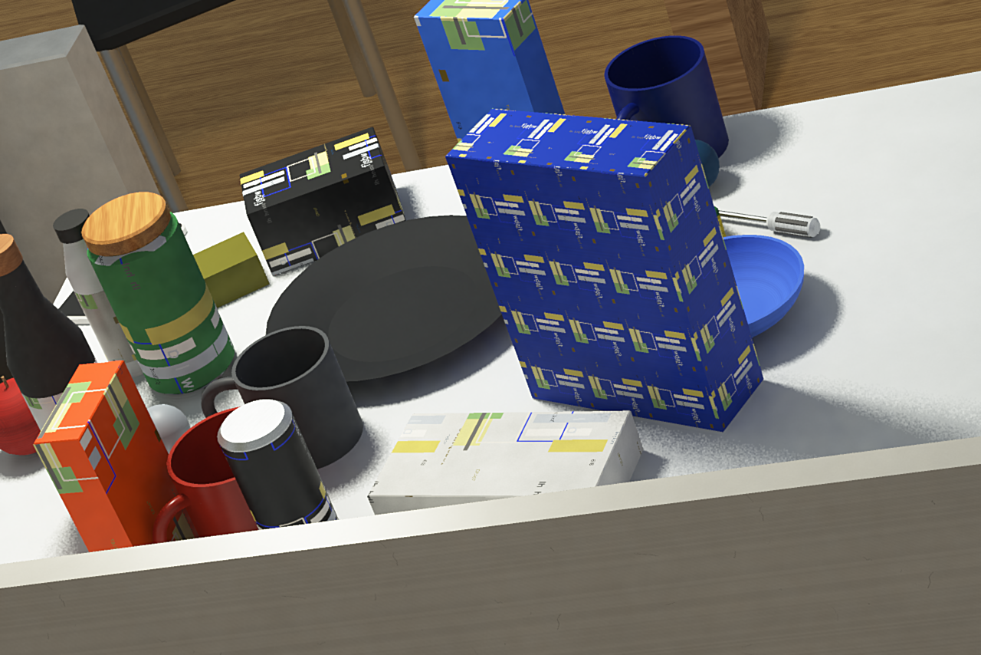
**Question:** How far is the box near 608,264 from me, looking through this camera?
a. 2.52 meters
b. 1.56 meters
c. 4.06 meters
d. 6.56 meters
**Answer:** b. 1.56 meters

**Question:** Is the surface at 299,404 further back in the scene than the surface at 762,550?
a. No
b. Yes
**Answer:** b. Yes

**Question:** How far does the surface at 468,218 lie from the point of view of this shot?
a. 1.61 meters
b. 3.21 meters
**Answer:** a. 1.61 meters

**Question:** the depth at the surface at 465,381?
a. 16.50 meters
b. 7.81 meters
c. 1.75 meters
d. 3.69 meters
**Answer:** c. 1.75 meters

**Question:** Work out which of the surface at 474,255 and the surface at 752,343 is closer to the camera.
a. the surface at 474,255
b. the surface at 752,343
**Answer:** b. the surface at 752,343

